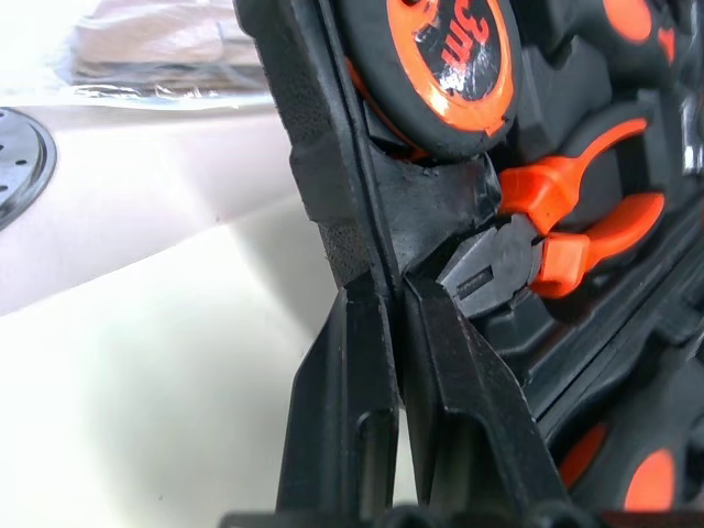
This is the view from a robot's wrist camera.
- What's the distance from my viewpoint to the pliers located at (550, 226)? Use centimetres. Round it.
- Approximately 13 centimetres.
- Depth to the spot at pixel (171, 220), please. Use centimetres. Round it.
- Approximately 22 centimetres.
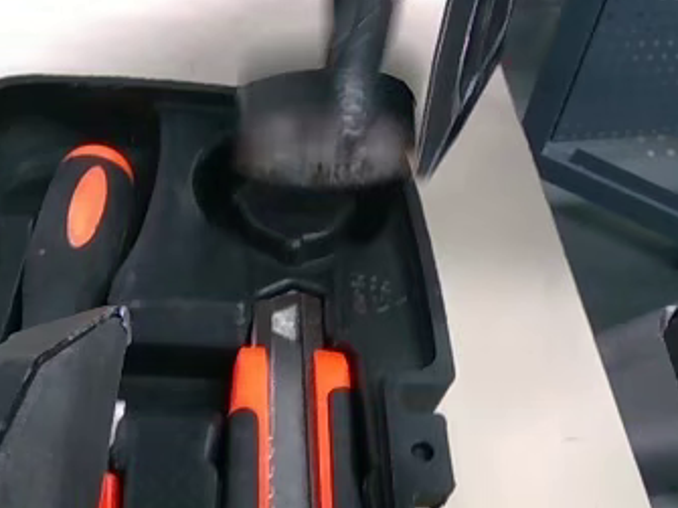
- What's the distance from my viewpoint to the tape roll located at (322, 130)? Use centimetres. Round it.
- Approximately 22 centimetres.
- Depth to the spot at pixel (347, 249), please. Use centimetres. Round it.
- Approximately 22 centimetres.
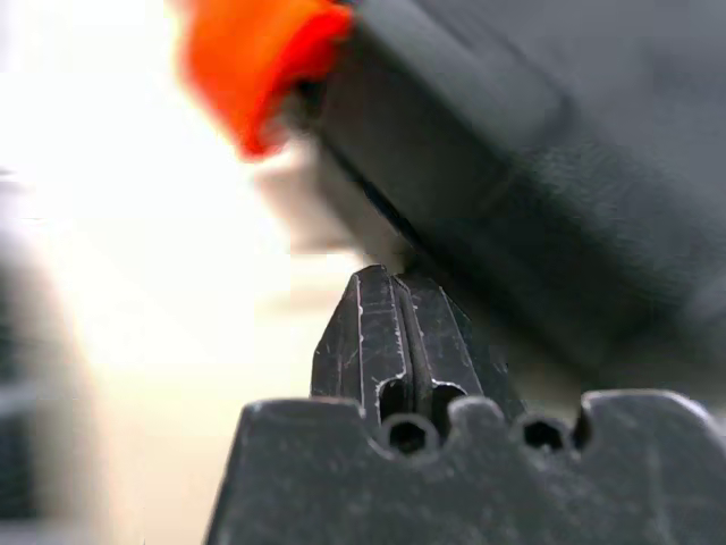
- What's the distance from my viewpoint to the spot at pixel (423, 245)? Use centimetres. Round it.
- Approximately 8 centimetres.
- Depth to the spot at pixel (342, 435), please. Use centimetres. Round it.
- Approximately 5 centimetres.
